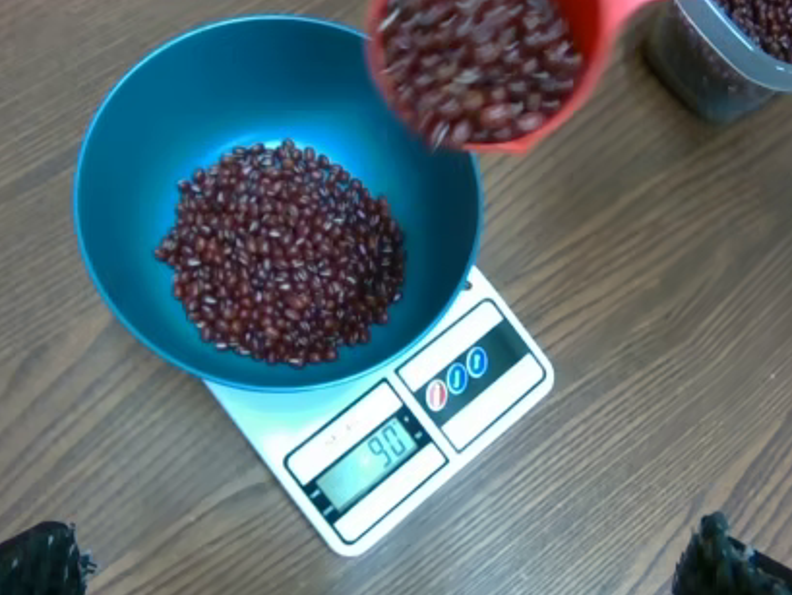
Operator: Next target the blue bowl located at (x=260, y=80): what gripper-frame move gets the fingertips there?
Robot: Shift 6.3 centimeters left, 5.0 centimeters up and 25.5 centimeters forward.
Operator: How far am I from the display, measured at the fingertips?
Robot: Approximately 22.7 centimeters.
